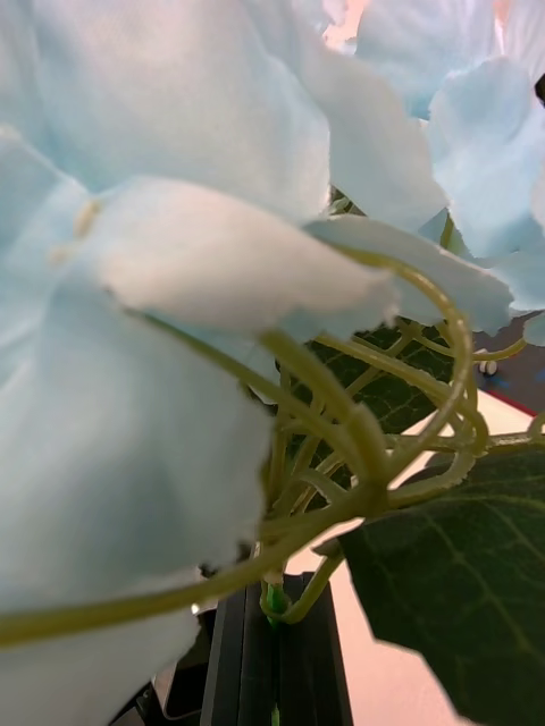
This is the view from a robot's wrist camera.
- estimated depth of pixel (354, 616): 52.6 centimetres.
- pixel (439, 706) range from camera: 41.7 centimetres.
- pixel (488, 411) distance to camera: 63.5 centimetres.
